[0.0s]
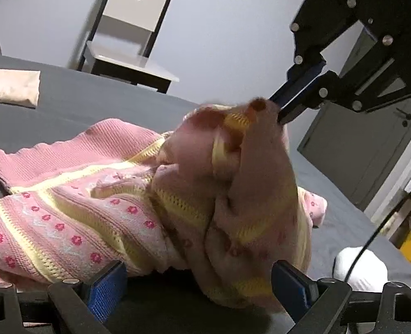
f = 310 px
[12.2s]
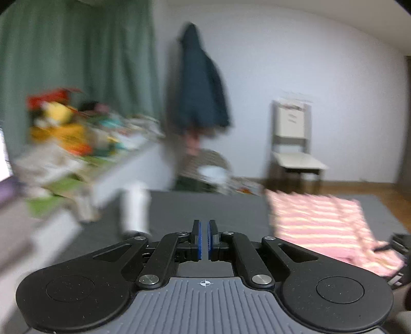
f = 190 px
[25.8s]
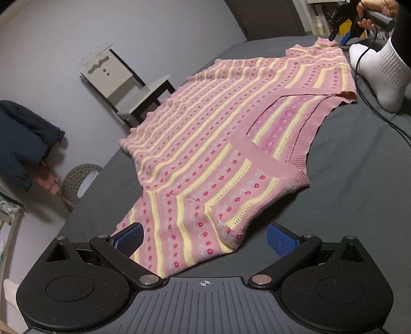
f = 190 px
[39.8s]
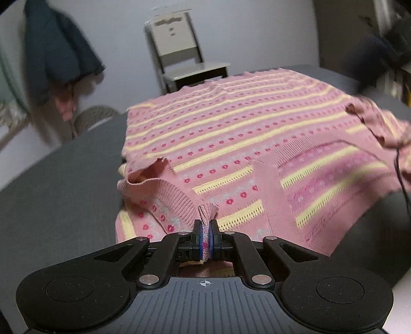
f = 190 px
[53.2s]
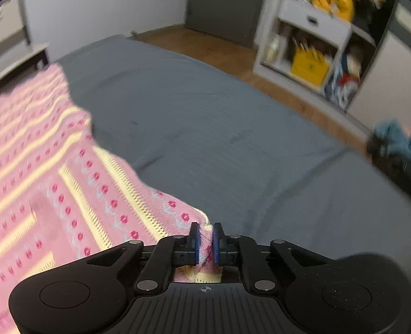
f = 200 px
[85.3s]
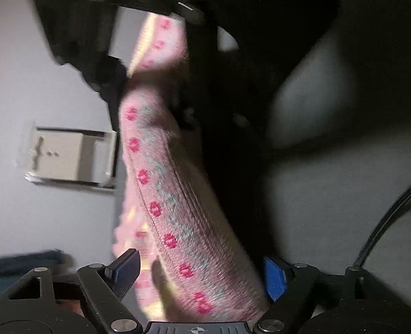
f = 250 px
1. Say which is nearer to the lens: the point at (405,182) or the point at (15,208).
The point at (405,182).
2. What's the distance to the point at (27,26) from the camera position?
1.373 m.
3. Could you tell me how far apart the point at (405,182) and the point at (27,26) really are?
2.284 m.
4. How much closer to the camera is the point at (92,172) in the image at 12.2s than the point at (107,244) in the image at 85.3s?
0.806 m.
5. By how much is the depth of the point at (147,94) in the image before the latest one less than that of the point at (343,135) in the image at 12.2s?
1.336 m.
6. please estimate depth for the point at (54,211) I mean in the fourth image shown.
0.260 m.
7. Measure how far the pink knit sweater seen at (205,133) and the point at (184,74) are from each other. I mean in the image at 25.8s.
1.708 m.
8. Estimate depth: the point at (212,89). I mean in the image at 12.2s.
1.536 m.
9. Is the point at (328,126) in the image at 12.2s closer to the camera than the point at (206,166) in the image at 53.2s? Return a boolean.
False
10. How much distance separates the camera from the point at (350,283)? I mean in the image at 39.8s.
0.047 m.
